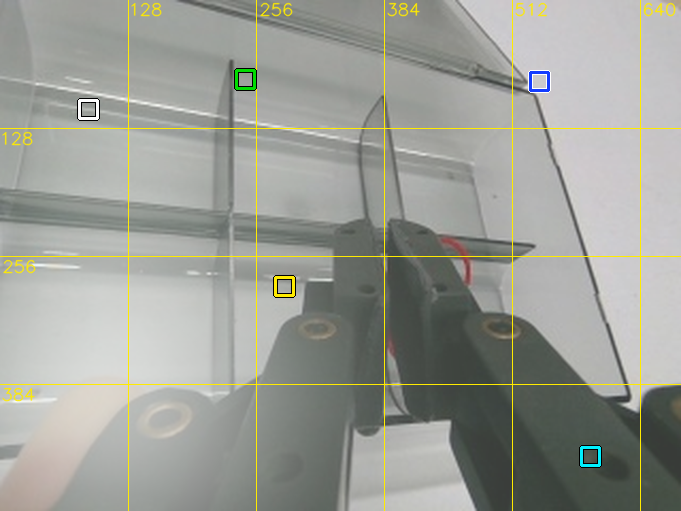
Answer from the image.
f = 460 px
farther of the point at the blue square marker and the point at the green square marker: The point at the blue square marker.
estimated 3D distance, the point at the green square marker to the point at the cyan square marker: 17.1 cm.
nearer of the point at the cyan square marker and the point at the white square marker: The point at the cyan square marker.
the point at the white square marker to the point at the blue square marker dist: 23.7 cm.
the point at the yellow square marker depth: 15.8 cm.
